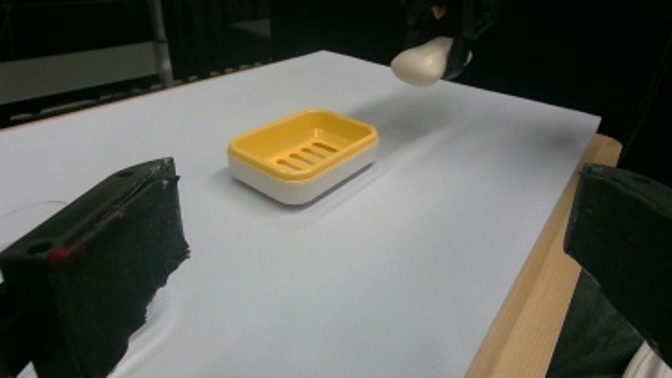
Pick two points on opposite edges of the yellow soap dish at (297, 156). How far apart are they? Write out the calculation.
Real size ≈ 13.4 cm
Opposite edges: (243, 180), (373, 129)
Size in pixels = √((373 − 243)² + (180 − 129)²) = 140 px
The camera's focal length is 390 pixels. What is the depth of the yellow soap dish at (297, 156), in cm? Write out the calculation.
Depth = focal length × real size ÷ size in pixels = 390 × 13.4 ÷ 140 = 37.3 cm
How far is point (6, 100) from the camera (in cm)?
149.0
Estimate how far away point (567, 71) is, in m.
0.71
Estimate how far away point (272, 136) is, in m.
0.39
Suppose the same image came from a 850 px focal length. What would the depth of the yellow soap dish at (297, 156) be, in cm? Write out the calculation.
Depth = focal length × real size ÷ size in pixels = 850 × 13.4 ÷ 140 = 81.4 cm
